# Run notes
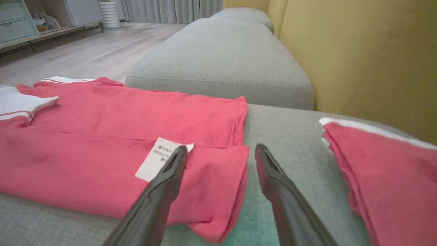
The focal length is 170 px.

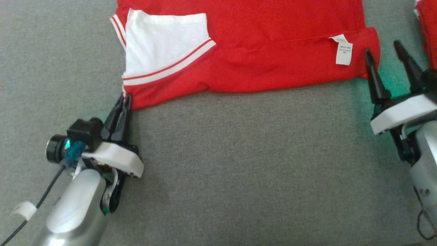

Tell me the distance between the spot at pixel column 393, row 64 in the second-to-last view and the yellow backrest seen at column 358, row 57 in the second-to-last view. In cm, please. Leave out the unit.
6
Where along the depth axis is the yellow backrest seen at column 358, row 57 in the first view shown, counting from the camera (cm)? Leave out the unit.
35
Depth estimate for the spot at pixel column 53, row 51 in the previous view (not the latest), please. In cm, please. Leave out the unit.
170
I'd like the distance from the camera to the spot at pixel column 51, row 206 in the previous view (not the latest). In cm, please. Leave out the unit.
12
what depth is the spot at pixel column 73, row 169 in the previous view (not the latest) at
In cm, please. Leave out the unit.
14
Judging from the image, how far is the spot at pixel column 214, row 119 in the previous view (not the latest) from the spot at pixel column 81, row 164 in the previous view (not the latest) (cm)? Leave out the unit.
15
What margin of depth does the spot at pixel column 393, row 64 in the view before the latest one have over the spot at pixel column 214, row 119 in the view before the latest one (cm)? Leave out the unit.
8
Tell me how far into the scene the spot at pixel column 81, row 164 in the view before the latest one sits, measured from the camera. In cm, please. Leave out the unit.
14
